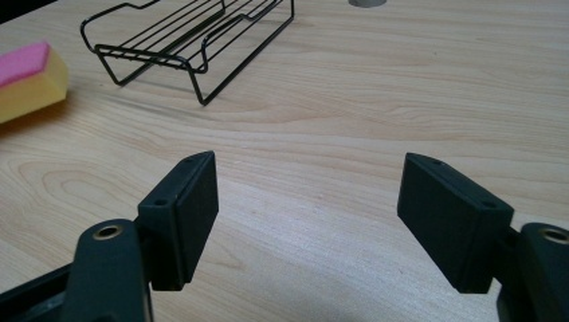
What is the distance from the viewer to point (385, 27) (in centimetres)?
32.6

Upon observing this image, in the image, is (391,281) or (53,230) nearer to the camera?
(391,281)

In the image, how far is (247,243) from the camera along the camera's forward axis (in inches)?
6.34

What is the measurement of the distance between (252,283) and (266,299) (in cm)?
1.1

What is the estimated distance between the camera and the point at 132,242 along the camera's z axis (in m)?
0.062

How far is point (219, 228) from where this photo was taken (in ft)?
0.556

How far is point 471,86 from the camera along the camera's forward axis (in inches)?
9.36

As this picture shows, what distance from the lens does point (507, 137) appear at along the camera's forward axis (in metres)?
0.195

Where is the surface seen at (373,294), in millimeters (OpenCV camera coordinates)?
(42, 63, 137)

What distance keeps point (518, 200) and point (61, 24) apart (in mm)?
597

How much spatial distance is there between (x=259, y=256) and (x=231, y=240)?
0.064 feet

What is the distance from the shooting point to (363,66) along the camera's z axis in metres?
0.274

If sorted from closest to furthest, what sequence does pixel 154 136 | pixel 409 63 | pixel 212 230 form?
pixel 212 230 → pixel 154 136 → pixel 409 63

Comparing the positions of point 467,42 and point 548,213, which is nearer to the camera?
point 548,213

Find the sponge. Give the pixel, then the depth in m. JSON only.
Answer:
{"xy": [27, 77], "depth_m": 0.230}

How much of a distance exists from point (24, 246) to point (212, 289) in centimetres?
12.4

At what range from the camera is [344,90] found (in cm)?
25.0

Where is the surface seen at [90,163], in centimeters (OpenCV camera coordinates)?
(-14.6, 0.2, 21.9)
